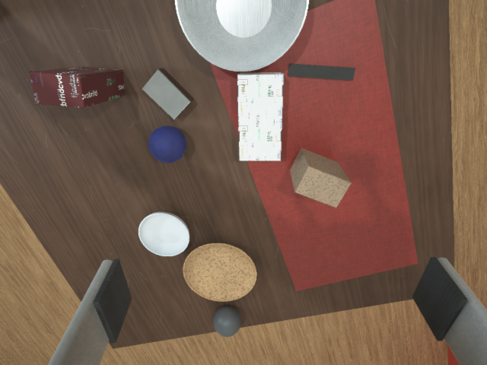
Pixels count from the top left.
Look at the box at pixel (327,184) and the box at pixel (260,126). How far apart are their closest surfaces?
approximately 1 inch

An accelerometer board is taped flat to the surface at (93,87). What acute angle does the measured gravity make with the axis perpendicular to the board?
approximately 90°

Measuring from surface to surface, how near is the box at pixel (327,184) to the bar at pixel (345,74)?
approximately 4 inches

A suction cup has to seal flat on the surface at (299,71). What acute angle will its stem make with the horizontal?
approximately 90°

